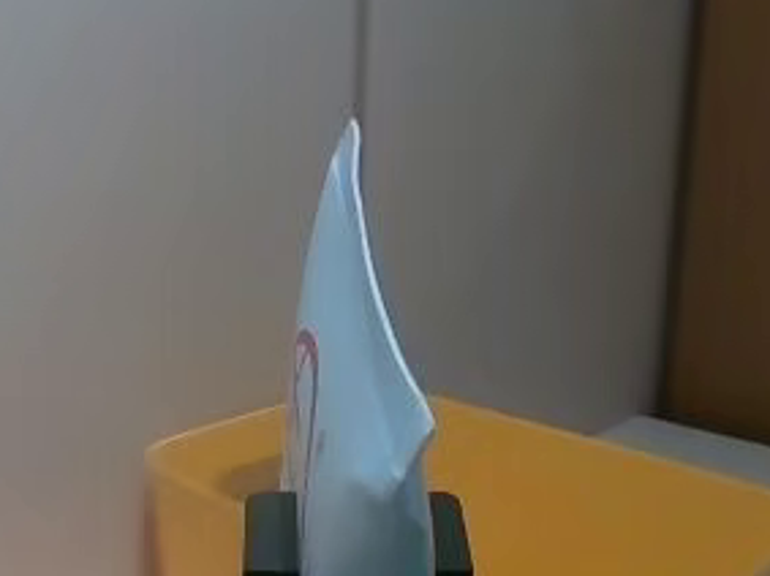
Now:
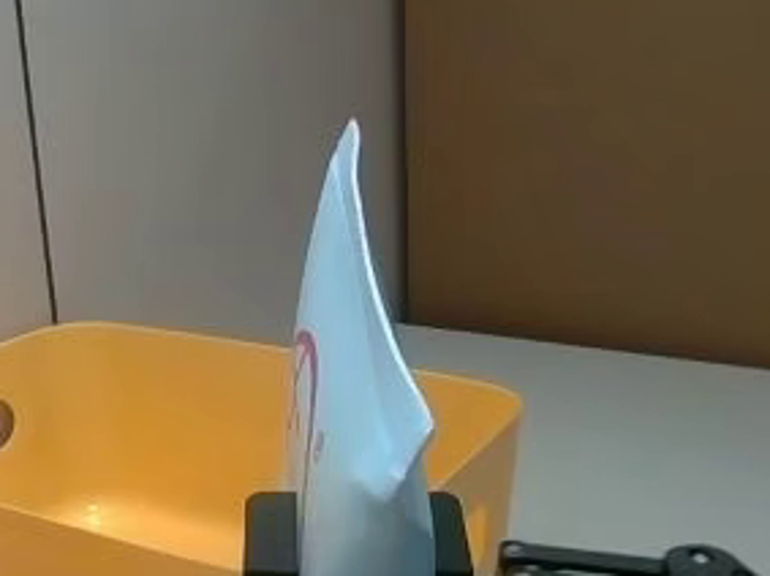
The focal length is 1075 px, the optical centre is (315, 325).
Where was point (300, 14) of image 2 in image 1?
[597, 116]
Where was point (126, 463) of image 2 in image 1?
hidden
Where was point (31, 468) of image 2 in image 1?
hidden
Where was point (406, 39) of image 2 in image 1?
[692, 143]
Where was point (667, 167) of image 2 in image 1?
out of view
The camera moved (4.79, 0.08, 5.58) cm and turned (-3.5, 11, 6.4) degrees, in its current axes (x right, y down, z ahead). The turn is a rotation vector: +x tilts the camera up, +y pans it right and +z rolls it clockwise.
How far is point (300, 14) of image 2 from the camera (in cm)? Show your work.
Same point in image 1: (597, 116)
Lens distortion: small
With the camera's turn undone = (597, 116) rotated by (3.5, -11, -6.4) degrees = (359, 36)
Disparity in x = 359 - 300 = 59 px
Pixels from centre = 359 - 315 = 44 px
Depth = (focal length * move right - pixels from centre * move ahead) / disparity = (1075 * 4.79 - 44 * 5.58) / 59 = (5149.25 - 245.52) / 59 = 4903.73 / 59 = 83.1 cm
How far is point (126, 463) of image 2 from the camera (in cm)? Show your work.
Same point in image 1: hidden, so can't triangulate
Depth by eye ~ 64.2 cm
